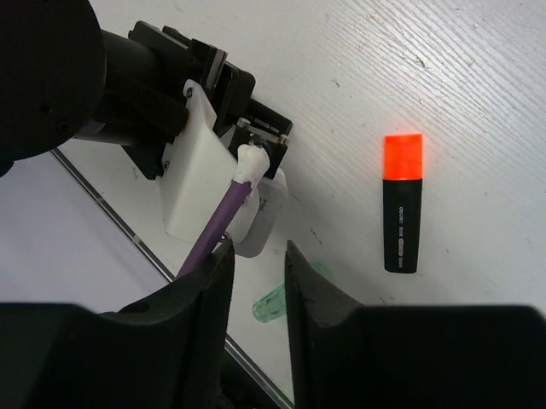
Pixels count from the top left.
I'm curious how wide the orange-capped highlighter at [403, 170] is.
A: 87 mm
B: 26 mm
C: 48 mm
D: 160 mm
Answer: B
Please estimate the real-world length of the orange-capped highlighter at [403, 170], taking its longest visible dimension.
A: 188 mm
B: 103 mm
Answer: B
